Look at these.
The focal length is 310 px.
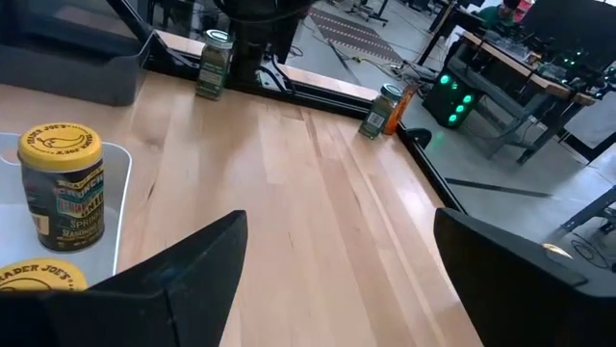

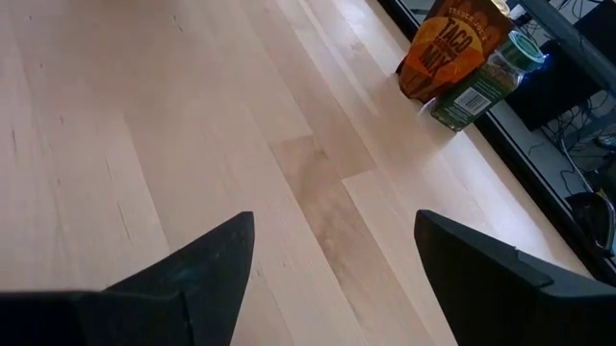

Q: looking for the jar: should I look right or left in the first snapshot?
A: left
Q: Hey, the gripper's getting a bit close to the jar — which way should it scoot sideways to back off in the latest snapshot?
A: left
